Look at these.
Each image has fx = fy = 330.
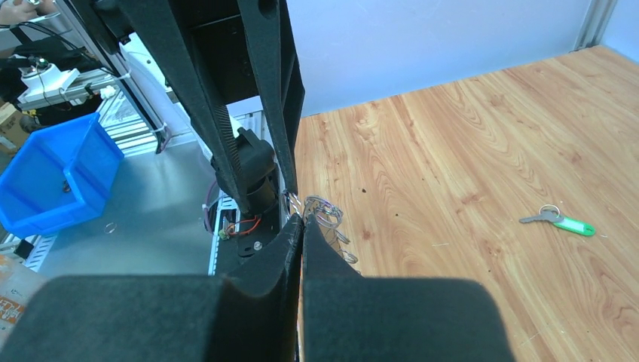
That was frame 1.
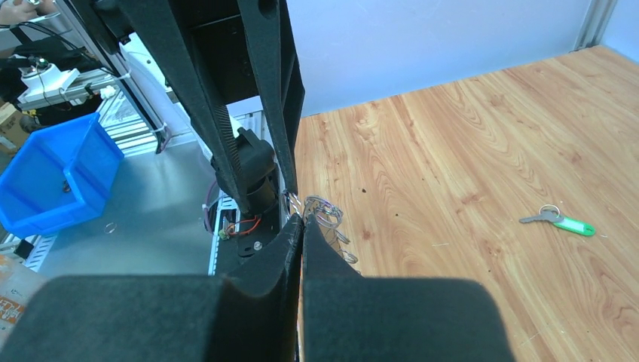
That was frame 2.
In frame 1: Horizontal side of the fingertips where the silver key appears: right
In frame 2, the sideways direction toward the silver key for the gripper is right.
